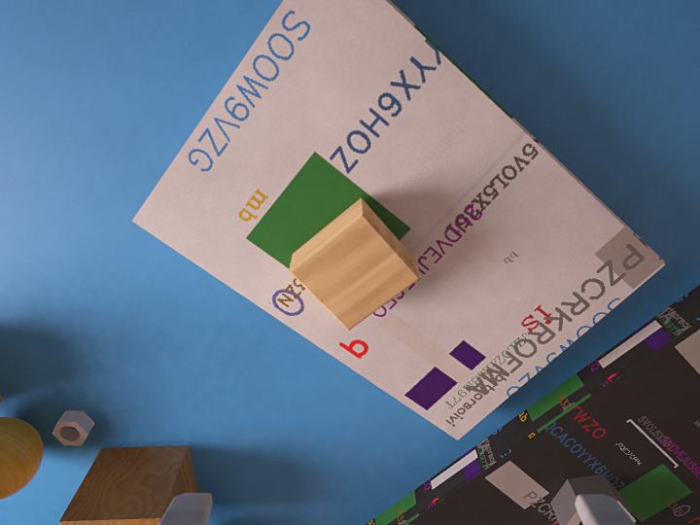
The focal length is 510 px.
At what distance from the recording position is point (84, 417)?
0.270 metres

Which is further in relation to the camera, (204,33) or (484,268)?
(484,268)

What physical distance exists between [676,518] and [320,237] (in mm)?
258

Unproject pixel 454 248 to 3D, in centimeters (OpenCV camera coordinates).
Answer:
(4.3, -0.6, 21.4)

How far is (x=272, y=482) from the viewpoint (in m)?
0.294

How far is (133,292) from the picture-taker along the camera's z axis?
0.242m

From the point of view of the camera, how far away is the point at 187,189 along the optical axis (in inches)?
7.98

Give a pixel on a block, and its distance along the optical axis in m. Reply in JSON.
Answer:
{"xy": [354, 265], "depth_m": 0.197}

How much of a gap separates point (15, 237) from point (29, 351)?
0.062m

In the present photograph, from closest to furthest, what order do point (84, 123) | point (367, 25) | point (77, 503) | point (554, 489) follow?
point (367, 25), point (84, 123), point (77, 503), point (554, 489)

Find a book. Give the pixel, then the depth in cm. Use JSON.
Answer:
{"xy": [427, 179], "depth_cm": 20.2}

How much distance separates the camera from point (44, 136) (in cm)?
21.2

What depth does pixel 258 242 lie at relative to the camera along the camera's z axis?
0.697 ft

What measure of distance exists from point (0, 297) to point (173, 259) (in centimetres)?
8.7

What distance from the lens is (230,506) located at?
11.88 inches

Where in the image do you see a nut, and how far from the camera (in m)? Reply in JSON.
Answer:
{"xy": [582, 486], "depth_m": 0.266}

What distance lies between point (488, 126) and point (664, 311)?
136 millimetres

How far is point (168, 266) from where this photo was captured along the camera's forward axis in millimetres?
237

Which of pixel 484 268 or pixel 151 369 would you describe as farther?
pixel 151 369

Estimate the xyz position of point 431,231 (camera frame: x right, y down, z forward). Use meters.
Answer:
(0.033, -0.013, 0.211)
